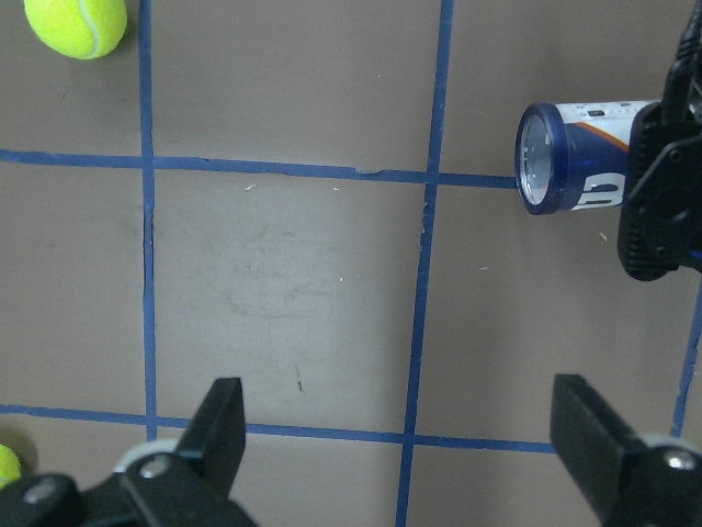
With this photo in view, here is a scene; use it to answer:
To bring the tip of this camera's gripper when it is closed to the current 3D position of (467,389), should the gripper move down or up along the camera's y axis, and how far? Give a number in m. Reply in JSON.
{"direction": "down", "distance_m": 0.076}

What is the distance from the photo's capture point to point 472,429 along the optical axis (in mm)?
468

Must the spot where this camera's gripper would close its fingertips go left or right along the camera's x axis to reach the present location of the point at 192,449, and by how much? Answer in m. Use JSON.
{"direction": "left", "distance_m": 0.047}

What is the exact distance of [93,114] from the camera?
42.4 centimetres

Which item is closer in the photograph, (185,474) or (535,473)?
(185,474)

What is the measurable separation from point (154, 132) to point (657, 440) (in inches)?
20.39

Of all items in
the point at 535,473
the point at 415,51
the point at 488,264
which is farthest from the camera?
the point at 535,473

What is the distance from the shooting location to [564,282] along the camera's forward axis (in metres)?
0.439

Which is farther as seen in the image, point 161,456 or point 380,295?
point 380,295

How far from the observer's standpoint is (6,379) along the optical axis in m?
0.473

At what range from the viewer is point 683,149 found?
0.771ft

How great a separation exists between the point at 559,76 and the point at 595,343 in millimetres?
227

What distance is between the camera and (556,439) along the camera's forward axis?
5.58 inches

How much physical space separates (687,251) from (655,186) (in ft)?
0.131

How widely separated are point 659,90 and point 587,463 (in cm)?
38.6

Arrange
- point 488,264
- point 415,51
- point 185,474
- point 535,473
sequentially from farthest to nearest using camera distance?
point 535,473, point 488,264, point 415,51, point 185,474

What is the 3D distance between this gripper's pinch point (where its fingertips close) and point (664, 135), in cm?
19.8

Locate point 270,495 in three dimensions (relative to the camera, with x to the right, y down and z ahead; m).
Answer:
(-0.085, 0.223, 0.488)

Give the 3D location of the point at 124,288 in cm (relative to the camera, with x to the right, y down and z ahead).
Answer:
(-20.8, 2.3, 45.2)

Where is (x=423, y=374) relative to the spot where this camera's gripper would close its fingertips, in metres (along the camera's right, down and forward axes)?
(0.046, 0.062, 0.300)

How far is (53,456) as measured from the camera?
0.488m

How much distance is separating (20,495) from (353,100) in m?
0.371

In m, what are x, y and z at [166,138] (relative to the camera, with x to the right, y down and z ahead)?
(-0.161, -0.102, 0.426)

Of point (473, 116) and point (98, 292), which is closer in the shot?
point (473, 116)

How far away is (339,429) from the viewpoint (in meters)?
0.472

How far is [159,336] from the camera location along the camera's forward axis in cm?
46.0

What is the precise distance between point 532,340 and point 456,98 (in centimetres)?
21.7
